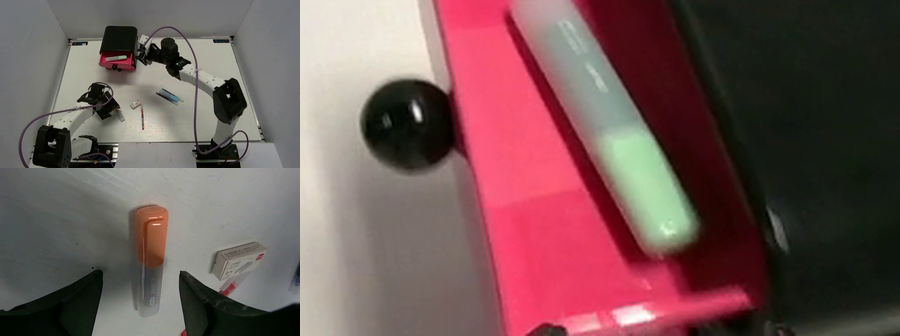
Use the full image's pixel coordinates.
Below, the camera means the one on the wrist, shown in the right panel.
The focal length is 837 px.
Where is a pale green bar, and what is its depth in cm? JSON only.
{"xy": [609, 126], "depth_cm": 28.4}
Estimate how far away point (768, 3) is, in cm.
28.7
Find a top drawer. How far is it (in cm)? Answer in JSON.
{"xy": [475, 51], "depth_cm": 30.5}
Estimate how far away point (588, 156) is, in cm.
29.0
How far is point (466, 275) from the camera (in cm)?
40.2
